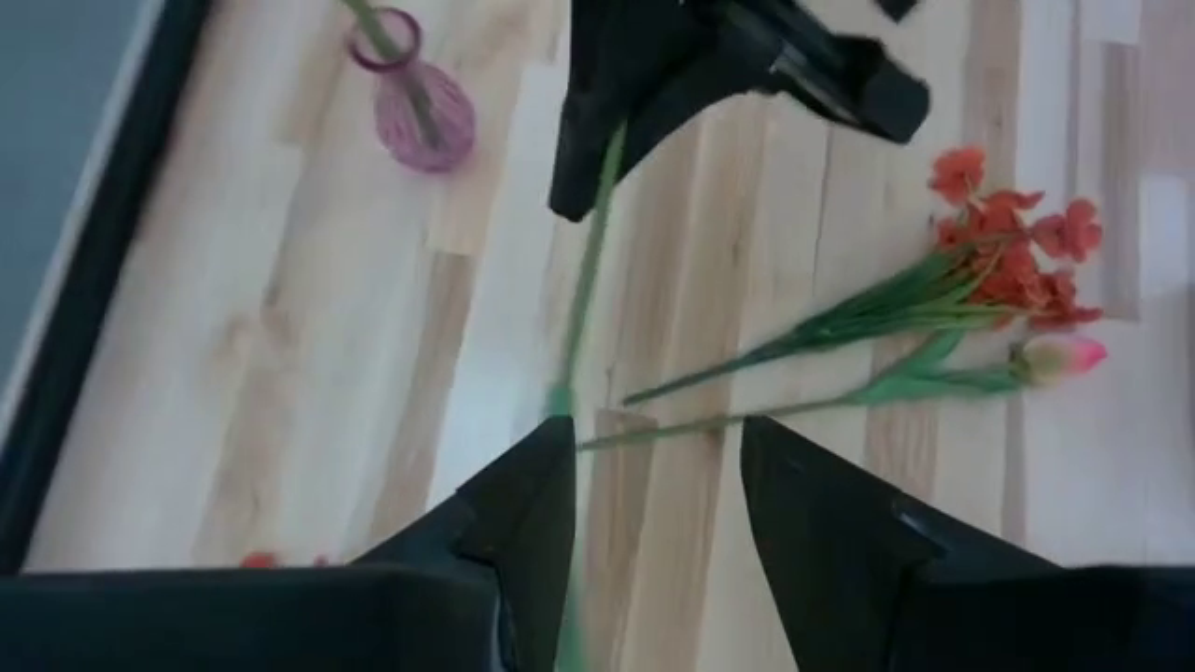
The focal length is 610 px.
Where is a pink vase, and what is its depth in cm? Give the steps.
Location: (424, 114)
Edge pixels: (376, 115), (442, 70)
Size in the image = sqrt((442 - 376)**2 + (115 - 70)**2) = 80 px
Real size ~ 4.7 cm
Distance = focal length * real size / size in the image = 610 * 4.7 / 80 = 35.8 cm
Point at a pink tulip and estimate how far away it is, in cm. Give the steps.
Location: (1055, 357)
Edge pixels: (1053, 334), (1068, 376)
Size in the image = sqrt((1068 - 1053)**2 + (376 - 334)**2) = 45 px
Real size ~ 2.7 cm
Distance = focal length * real size / size in the image = 610 * 2.7 / 45 = 36.6 cm
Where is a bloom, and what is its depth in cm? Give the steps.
Location: (956, 180)
Edge pixels: (941, 155), (978, 187)
Size in the image = sqrt((978 - 941)**2 + (187 - 155)**2) = 49 px
Real size ~ 3.3 cm
Distance = focal length * real size / size in the image = 610 * 3.3 / 49 = 41.1 cm
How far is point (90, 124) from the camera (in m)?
0.406
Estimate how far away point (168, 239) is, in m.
0.395
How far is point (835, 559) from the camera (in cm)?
7.2
